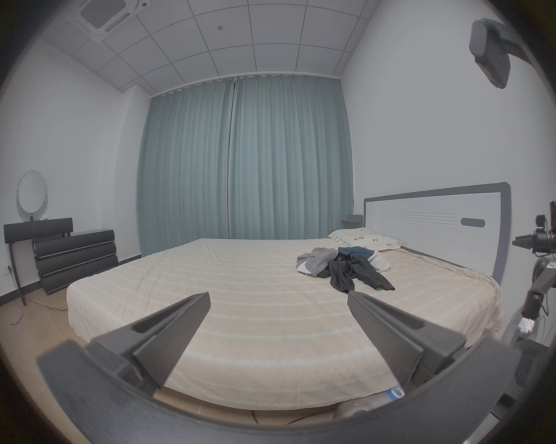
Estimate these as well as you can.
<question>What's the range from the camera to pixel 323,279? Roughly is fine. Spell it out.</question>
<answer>Sixty-five centimetres</answer>
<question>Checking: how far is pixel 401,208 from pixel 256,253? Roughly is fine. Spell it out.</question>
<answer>One hundred twenty-two centimetres</answer>
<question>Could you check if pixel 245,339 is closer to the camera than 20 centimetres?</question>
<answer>Nope</answer>
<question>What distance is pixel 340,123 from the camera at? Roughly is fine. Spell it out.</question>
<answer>One hundred eighty-five centimetres</answer>
